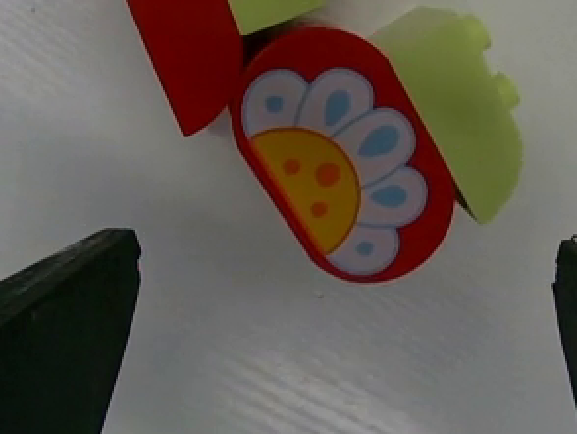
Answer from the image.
the point at x=375, y=205 or the point at x=212, y=321 farther away: the point at x=212, y=321
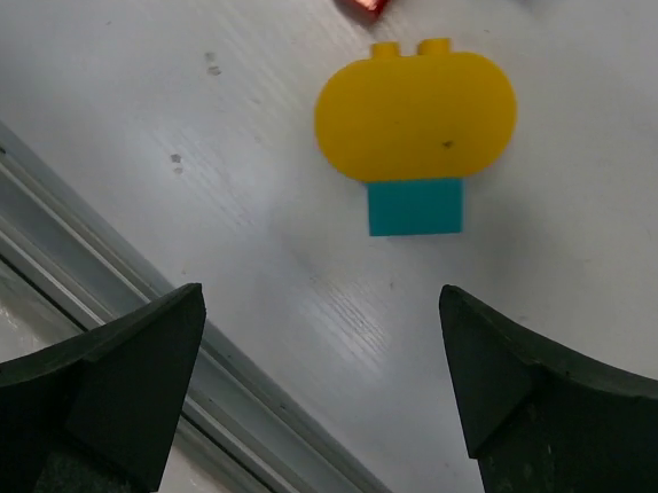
the point at x=16, y=315 or the point at x=439, y=44 farther away: the point at x=16, y=315
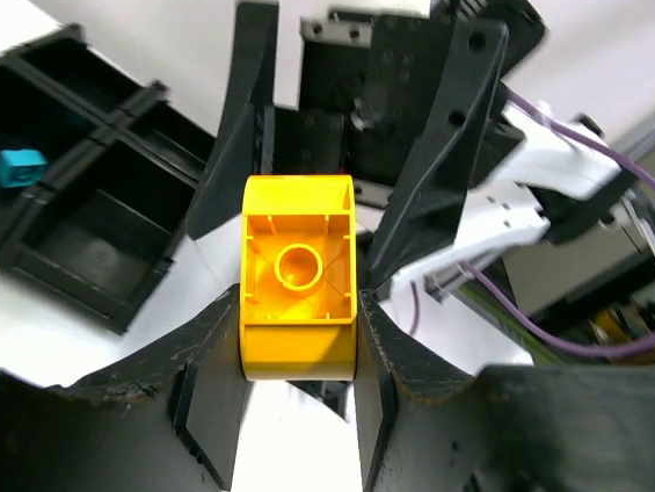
the point at x=423, y=100 or the point at x=543, y=267 farther away: the point at x=543, y=267
